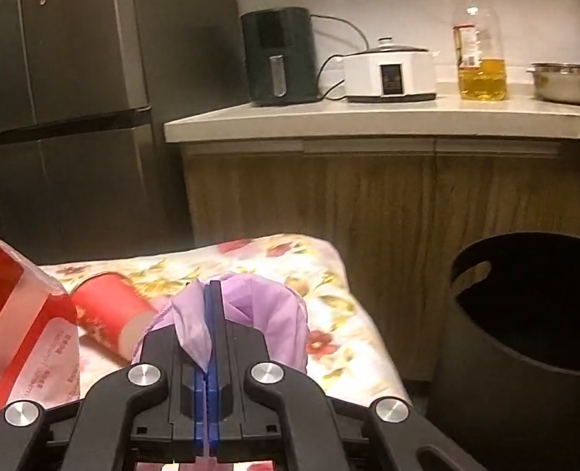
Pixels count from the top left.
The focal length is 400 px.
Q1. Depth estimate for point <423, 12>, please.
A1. 112.7 centimetres

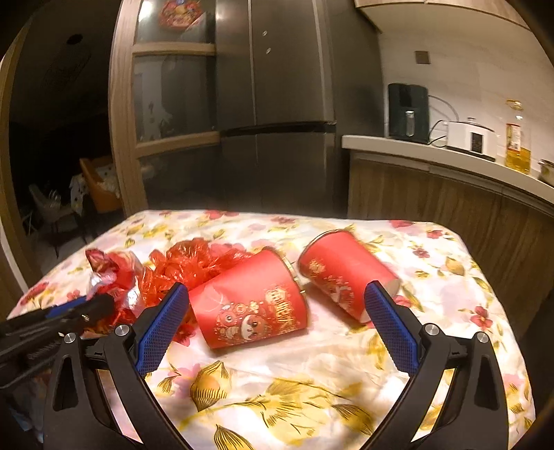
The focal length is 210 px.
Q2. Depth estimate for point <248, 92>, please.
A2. 84.3 centimetres

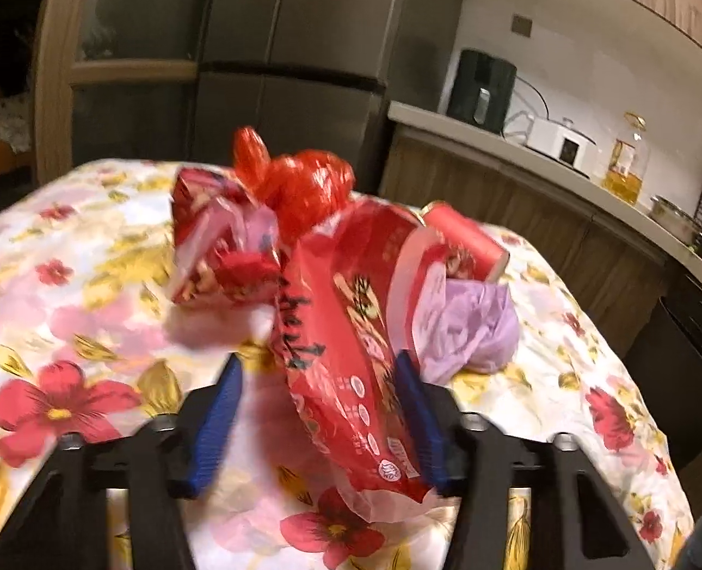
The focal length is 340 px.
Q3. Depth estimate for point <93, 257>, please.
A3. 19.2 centimetres

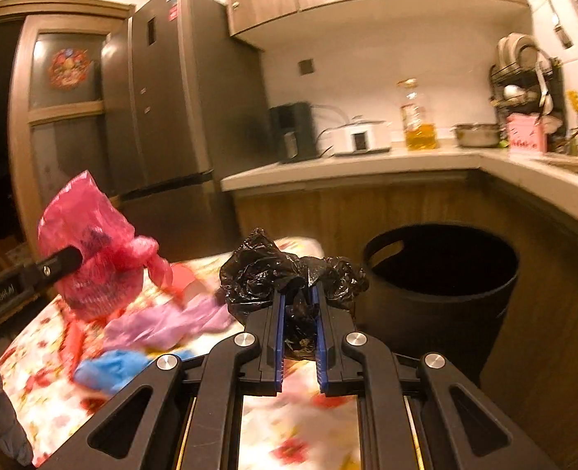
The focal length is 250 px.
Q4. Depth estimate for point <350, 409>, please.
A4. 19.0 centimetres

